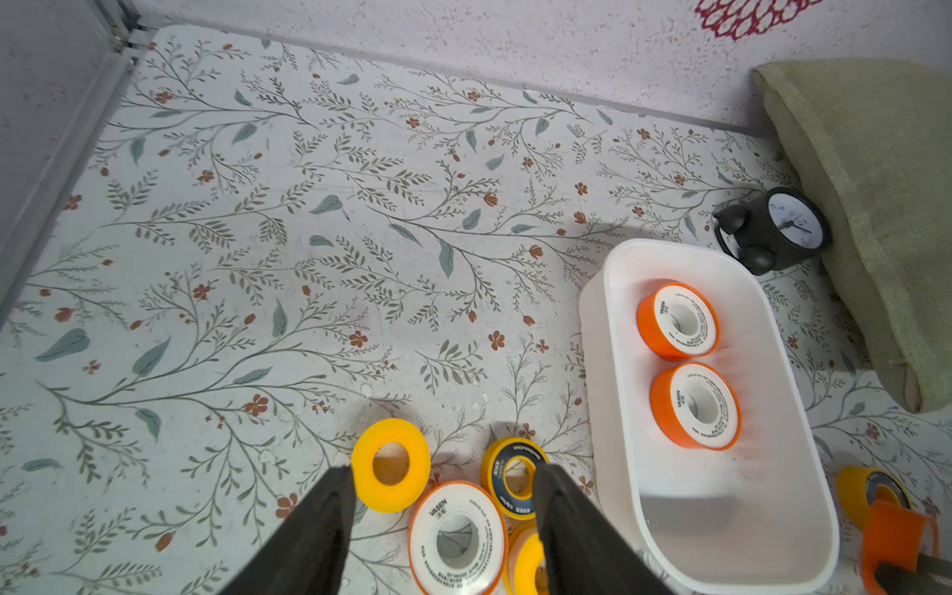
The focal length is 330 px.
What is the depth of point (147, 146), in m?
0.321
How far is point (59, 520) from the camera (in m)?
0.219
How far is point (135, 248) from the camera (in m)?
0.287
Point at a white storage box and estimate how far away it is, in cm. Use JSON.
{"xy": [732, 515], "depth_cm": 28.4}
